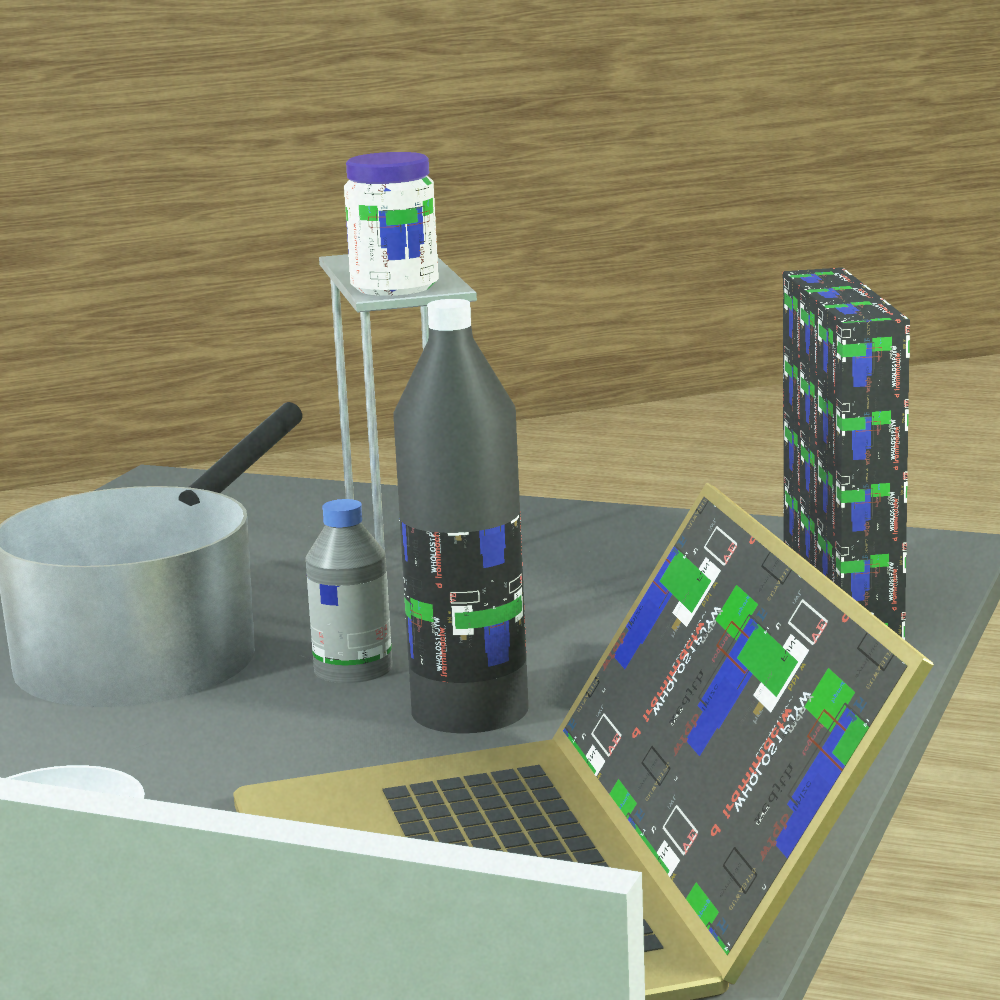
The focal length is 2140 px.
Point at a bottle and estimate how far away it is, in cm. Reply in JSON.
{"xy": [460, 534], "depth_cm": 151.9}
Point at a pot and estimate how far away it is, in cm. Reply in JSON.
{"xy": [136, 605], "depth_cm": 161.8}
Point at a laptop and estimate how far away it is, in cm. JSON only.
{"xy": [673, 750], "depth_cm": 136.7}
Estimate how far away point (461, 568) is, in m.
1.527
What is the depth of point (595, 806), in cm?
141.6
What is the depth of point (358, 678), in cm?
166.6
